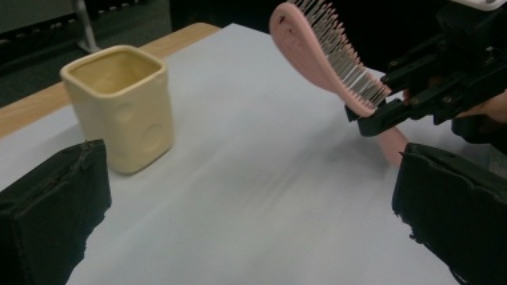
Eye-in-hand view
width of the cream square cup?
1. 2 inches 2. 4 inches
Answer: 2
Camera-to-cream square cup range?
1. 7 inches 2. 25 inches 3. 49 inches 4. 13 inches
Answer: 4
